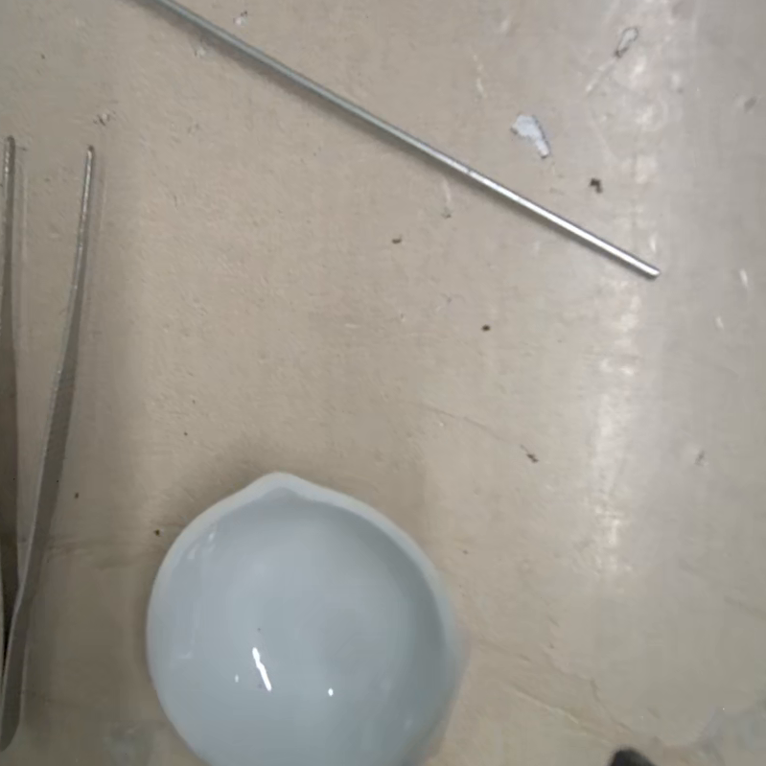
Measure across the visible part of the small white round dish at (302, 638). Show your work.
Real size ≈ 6.6 cm
Opposite edges: (154, 582), (449, 703)
Size in the image = √((449 - 154)² + (703 - 582)²) = 319 px
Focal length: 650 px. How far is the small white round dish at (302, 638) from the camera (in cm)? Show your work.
Distance = focal length · real size / size in the image = 650 · 6.6 / 319 = 13.4 cm
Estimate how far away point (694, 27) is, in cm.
13.0
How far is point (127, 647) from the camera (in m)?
0.17
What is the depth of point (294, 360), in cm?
15.0
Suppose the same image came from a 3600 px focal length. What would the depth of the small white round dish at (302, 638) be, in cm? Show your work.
Distance = focal length · real size / size in the image = 3600 · 6.6 / 319 = 74.5 cm
